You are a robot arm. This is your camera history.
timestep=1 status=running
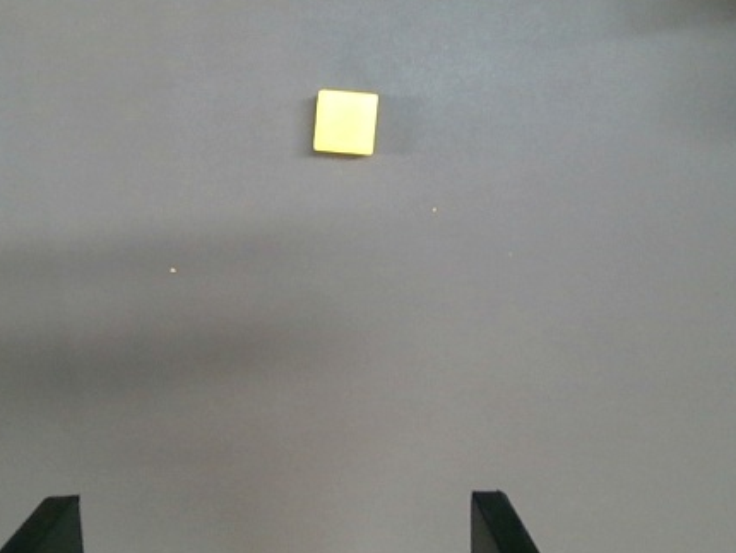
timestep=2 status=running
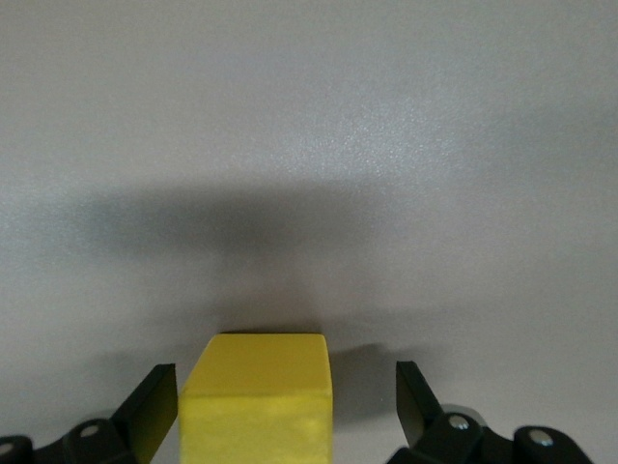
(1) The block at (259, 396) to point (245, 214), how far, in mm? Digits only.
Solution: 69
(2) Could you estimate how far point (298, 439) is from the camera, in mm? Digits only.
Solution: 118
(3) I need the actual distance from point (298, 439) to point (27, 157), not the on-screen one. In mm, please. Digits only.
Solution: 148
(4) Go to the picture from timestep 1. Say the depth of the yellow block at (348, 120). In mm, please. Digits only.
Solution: 541
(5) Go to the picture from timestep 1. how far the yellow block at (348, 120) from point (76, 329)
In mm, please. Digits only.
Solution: 323
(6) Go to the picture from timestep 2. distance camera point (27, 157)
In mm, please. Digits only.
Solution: 147
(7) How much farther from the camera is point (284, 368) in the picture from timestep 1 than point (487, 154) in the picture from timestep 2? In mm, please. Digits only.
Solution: 476
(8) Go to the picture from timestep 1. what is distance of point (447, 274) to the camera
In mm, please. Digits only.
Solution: 615
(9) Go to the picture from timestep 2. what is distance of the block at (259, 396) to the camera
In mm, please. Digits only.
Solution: 118
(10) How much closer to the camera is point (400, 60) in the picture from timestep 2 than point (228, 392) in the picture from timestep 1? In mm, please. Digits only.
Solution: 484
